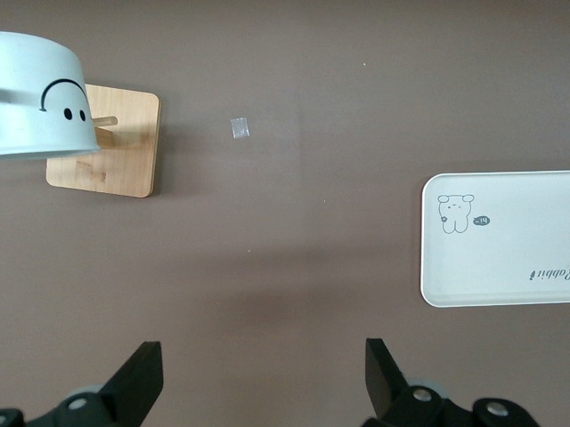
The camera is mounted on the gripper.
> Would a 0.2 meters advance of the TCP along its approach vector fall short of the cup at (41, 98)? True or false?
False
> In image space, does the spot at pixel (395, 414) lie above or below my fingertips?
Below
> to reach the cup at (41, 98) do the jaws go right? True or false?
False
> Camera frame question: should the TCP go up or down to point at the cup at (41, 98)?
Up
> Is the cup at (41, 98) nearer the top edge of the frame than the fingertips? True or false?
True
